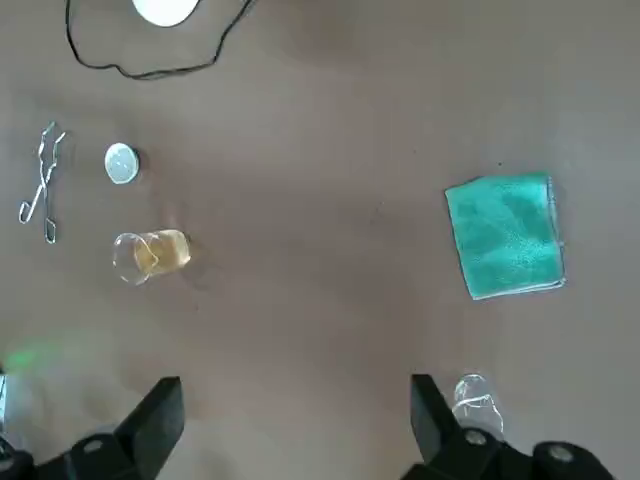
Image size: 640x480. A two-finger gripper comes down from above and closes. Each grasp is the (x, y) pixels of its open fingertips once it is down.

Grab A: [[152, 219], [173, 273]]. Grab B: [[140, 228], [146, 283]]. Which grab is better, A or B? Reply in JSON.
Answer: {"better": "B", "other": "slips"}

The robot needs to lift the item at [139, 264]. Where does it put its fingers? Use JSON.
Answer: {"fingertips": [[138, 228], [152, 283]]}

